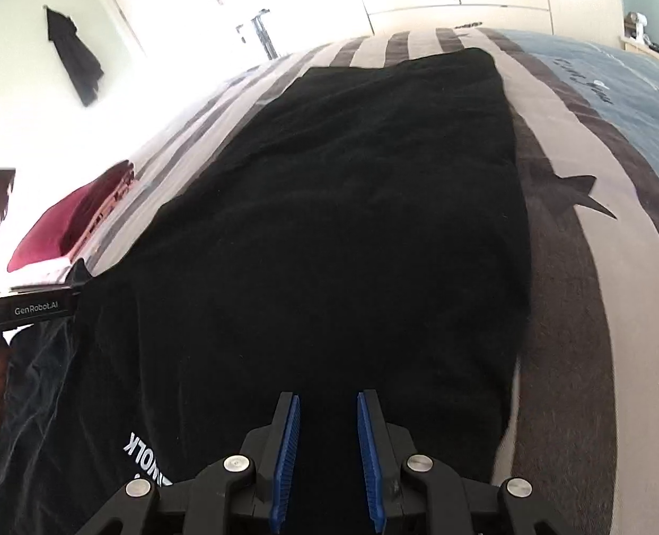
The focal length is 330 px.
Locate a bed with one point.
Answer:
(645, 331)

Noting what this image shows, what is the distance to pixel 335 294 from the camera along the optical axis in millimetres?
158

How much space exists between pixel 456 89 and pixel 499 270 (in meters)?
0.237

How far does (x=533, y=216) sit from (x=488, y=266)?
0.185 feet

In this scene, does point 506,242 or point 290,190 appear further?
point 290,190

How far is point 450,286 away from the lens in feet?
0.472

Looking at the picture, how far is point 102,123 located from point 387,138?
7.439ft

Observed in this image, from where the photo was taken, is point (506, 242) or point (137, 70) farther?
point (137, 70)

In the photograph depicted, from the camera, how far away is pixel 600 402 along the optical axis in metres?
0.089

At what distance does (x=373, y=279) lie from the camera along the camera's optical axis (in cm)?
15.7

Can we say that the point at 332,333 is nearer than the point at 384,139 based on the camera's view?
Yes

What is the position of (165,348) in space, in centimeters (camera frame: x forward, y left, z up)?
(16.8, 9.5, -4.4)

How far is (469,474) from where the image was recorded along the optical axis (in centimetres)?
9.2

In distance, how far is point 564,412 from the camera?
0.309 feet

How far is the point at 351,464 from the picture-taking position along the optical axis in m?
0.109

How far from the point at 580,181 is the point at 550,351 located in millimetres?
138

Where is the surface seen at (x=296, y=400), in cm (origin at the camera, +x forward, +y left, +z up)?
(11.1, 1.2, -4.8)

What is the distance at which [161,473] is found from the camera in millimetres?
123
